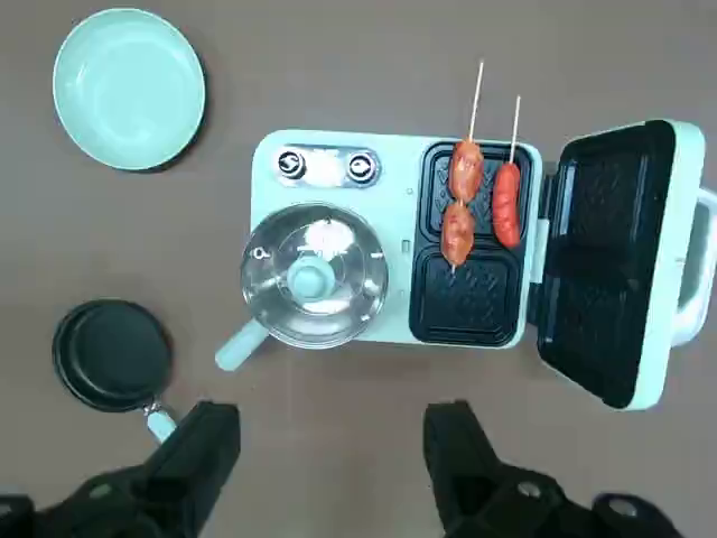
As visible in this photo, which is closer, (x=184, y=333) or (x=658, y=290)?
(x=658, y=290)

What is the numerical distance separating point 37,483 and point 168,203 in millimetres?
487

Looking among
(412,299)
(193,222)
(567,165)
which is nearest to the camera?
(567,165)

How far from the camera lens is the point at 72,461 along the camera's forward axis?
658 millimetres

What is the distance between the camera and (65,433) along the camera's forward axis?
0.651 meters

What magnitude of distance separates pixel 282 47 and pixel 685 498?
85.7cm

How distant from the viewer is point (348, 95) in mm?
572

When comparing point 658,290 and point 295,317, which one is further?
point 295,317

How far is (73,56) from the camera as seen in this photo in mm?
563

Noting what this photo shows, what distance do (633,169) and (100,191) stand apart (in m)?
0.644

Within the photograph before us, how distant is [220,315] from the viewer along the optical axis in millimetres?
620

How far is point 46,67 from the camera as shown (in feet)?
1.900

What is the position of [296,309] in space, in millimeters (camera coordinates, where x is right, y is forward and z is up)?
(-69, 455, -38)

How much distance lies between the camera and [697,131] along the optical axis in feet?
1.097

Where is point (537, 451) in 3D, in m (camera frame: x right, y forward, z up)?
(0.257, 0.631, -0.260)

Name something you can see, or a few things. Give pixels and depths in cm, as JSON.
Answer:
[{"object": "black grill plate", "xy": [468, 298], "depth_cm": 54.3}, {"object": "hinged black lid", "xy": [612, 258], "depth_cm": 40.5}, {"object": "multifunctional cooking machine", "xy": [324, 144], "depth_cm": 52.7}]

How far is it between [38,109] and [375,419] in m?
0.638

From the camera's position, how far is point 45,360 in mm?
636
